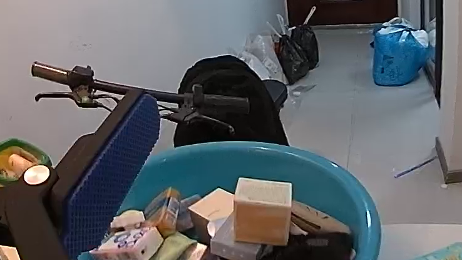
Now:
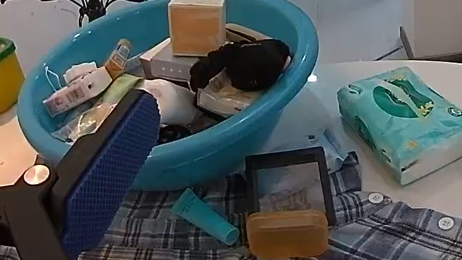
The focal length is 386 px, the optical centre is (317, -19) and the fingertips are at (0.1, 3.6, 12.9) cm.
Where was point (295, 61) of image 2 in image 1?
[359, 256]
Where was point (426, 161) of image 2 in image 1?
out of view
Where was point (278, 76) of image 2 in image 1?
out of view
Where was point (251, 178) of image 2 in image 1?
out of view
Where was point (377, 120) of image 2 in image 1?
out of view
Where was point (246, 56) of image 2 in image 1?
[313, 256]
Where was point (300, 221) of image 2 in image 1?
out of view
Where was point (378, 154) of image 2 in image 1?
out of view
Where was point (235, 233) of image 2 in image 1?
out of view
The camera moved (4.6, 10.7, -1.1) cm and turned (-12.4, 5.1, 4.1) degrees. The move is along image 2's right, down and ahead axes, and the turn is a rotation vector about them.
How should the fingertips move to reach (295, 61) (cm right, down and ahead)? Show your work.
Match in image 1: (359, 256)
Lens distortion: too large to triangulate
Depth: about 34.3 cm
Right of the camera = (x - centre x) * depth / focal length = (295 - 317) * 34.3 / 386 = -2.0 cm
Down from the camera = (y - centre y) * depth / focal length = (61 - (-19)) * 34.3 / 386 = 7.1 cm
Offset = (right, down, depth) - fingertips = (-2.0, 7.1, 34.3) - (0.1, 3.6, 12.9) = (-2.1, 3.5, 21.4) cm
Would the fingertips close on that exact spot? no
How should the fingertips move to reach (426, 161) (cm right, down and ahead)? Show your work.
Match in image 1: out of view, so can't triangulate
Depth: about 29.9 cm
Right of the camera: about 9.5 cm
Down from the camera: about 15.6 cm
Offset = (right, down, depth) - fingertips = (9.5, 15.6, 29.9) - (0.1, 3.6, 12.9) = (9.4, 12.0, 17.0) cm
Would the fingertips close on that exact spot? no
